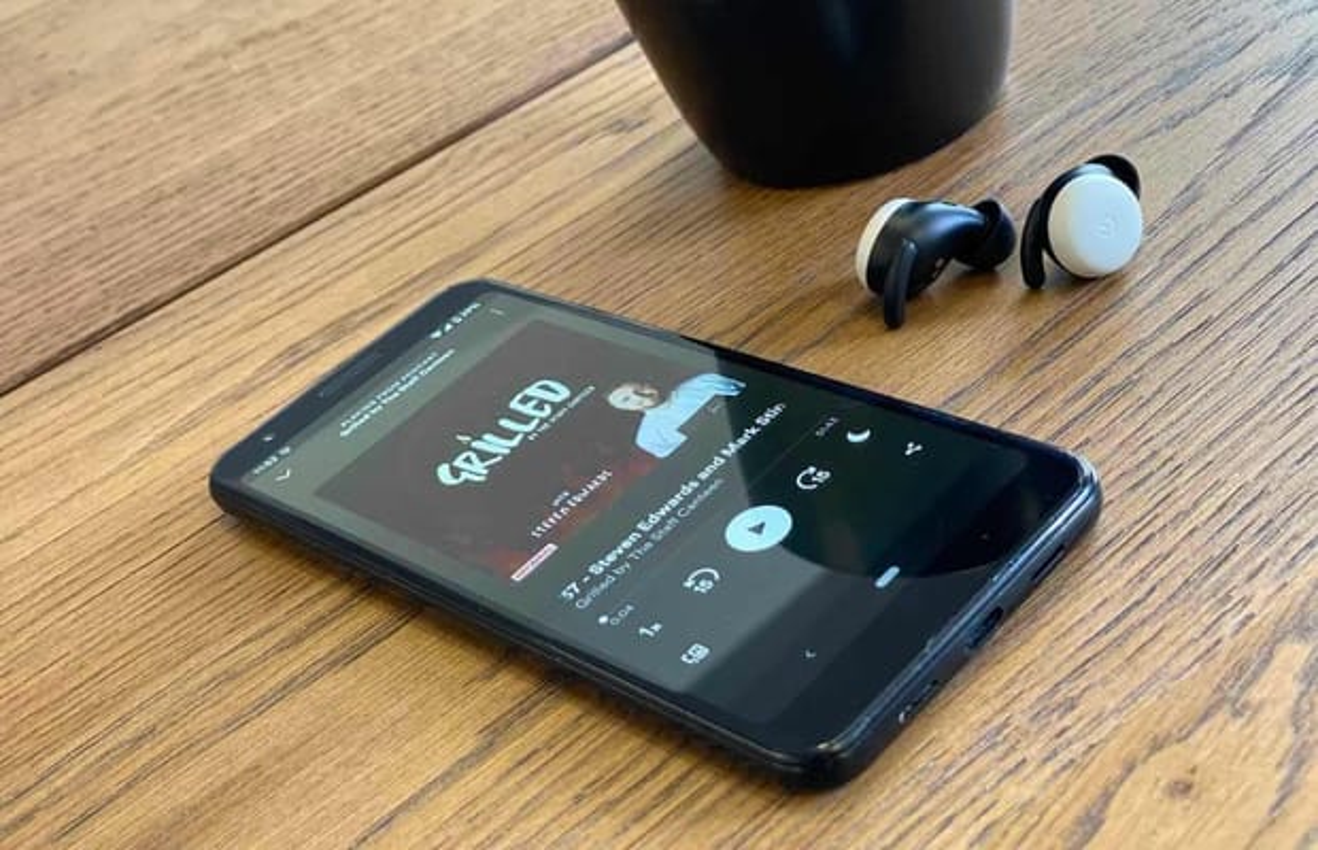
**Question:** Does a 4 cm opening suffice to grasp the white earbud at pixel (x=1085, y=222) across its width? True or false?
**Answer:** true

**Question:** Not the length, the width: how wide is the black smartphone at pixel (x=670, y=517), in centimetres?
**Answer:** 5.9

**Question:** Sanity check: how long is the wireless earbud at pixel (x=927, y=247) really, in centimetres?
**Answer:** 2.9

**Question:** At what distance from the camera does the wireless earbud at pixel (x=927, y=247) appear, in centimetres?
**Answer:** 48.0

